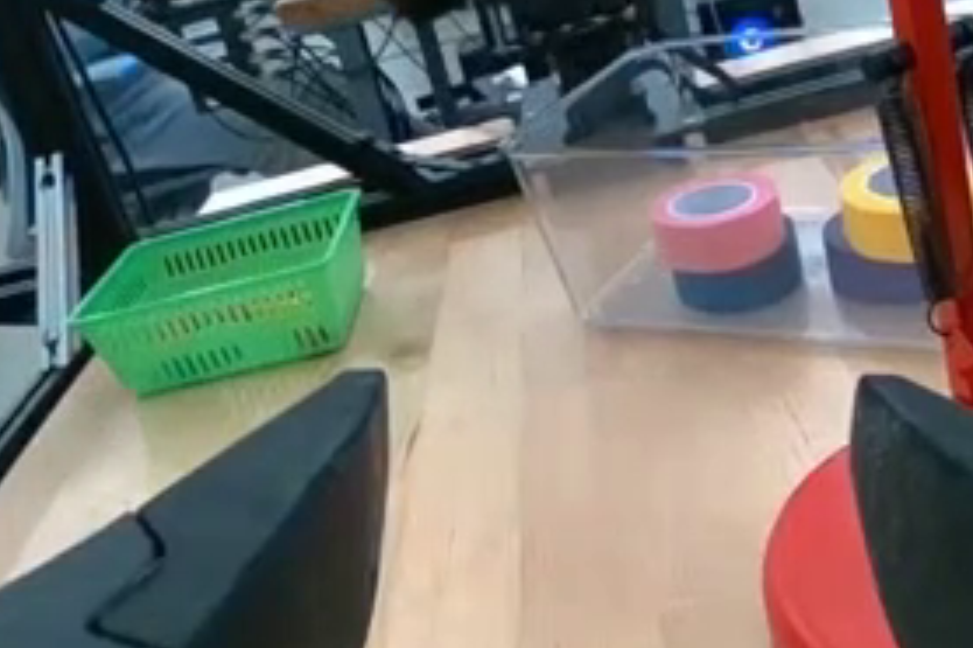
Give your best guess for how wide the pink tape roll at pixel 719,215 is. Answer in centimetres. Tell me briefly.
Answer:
Best guess: 4.1 cm.
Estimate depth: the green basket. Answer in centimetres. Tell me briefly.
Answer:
That's 59.7 cm.
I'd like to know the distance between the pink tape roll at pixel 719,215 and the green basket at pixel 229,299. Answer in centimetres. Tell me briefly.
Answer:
Around 26.9 cm.
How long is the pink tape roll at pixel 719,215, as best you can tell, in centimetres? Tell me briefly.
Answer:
It measures roughly 5.8 cm.
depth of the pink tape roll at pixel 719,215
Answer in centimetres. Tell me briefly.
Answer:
47.7 cm or so.
